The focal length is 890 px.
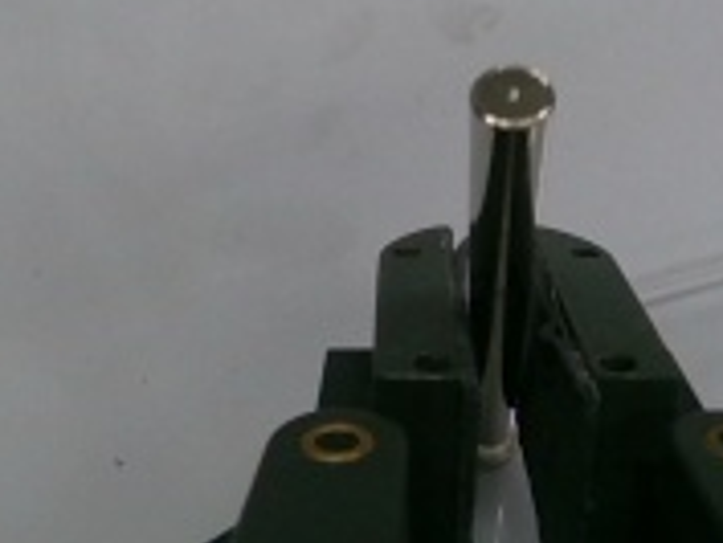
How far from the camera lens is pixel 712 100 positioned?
0.153 metres

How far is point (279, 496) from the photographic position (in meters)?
0.066

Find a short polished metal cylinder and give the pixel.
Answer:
(504, 202)

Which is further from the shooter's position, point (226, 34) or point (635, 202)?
point (226, 34)

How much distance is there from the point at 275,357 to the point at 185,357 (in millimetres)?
14

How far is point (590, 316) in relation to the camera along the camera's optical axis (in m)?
0.085

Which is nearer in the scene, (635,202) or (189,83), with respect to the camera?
(635,202)

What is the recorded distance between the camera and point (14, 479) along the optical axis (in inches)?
5.12

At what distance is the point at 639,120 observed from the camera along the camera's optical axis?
152 mm

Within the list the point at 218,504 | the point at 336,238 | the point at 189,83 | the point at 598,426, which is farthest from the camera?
the point at 189,83

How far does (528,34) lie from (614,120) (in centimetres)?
2.6

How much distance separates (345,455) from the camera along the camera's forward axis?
0.231 ft

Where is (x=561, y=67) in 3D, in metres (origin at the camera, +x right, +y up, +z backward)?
(0.037, 0.037, -0.160)

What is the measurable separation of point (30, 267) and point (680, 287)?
105 millimetres

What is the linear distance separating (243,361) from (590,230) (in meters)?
0.059

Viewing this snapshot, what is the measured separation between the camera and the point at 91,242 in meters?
0.151

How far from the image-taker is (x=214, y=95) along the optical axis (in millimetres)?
165

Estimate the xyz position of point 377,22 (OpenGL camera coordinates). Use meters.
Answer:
(0.003, 0.048, -0.171)

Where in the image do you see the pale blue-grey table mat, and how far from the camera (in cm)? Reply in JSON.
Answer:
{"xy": [145, 71], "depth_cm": 17.0}
